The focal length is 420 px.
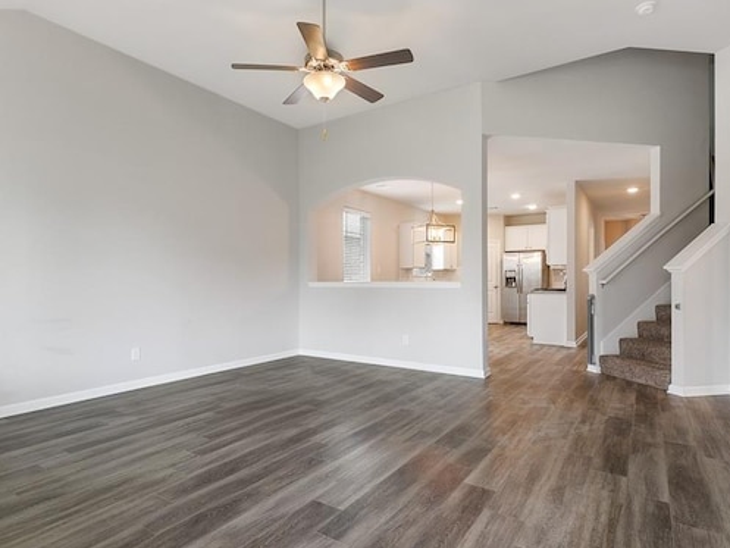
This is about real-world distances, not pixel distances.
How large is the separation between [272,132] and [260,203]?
103cm

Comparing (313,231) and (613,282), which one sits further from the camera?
(313,231)

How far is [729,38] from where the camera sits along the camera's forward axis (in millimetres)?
3864

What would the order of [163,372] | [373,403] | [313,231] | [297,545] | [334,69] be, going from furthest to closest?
1. [313,231]
2. [163,372]
3. [373,403]
4. [334,69]
5. [297,545]

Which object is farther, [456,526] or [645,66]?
[645,66]

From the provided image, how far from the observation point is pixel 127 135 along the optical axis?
4115 mm

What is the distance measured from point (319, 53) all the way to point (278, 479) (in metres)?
2.80

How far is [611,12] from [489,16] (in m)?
0.94

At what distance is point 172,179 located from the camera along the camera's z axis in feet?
14.8

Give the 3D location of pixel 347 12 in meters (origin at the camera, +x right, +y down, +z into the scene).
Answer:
(-0.15, -2.12, 3.39)

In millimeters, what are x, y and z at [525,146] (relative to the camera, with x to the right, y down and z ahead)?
(1938, -1552, 5140)

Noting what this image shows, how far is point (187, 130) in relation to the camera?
4657 mm

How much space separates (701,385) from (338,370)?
364 centimetres

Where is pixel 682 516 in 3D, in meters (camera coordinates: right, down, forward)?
(1.47, 1.12, 1.97)

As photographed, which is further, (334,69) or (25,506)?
(334,69)

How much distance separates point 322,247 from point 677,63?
17.5ft

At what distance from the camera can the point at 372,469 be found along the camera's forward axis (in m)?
2.43

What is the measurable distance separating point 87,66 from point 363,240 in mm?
5390

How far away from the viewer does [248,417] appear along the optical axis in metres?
3.32

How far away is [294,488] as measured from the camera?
220 cm

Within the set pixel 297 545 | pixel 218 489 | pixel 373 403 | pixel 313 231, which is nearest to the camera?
pixel 297 545

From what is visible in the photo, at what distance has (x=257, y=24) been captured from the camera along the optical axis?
11.6ft

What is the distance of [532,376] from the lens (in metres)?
4.82
